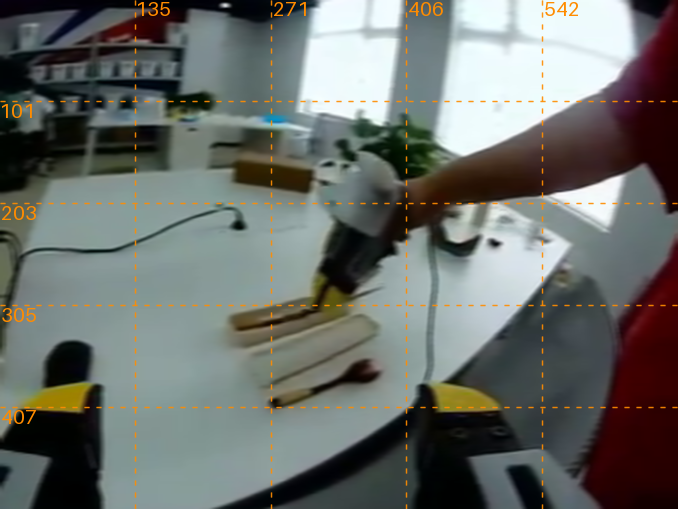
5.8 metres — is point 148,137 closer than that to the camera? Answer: yes
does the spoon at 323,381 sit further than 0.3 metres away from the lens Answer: yes
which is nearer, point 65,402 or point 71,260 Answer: point 65,402
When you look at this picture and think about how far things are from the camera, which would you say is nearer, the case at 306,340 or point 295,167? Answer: the case at 306,340
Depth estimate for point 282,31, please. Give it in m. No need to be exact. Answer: approximately 4.63 metres
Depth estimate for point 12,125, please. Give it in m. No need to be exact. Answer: approximately 2.38 metres
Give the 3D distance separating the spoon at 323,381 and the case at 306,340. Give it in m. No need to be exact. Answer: approximately 0.09 metres
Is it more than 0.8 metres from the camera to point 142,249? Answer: no
